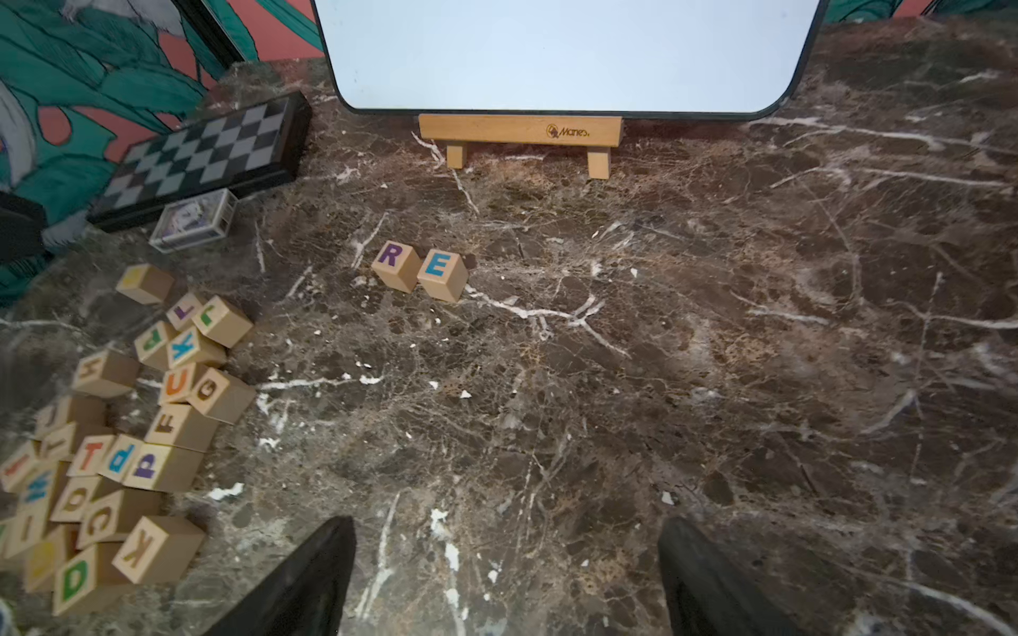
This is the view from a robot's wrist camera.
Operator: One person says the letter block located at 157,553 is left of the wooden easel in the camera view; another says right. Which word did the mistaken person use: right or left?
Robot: right
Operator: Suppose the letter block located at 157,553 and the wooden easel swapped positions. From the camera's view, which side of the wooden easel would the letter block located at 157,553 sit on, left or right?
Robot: right
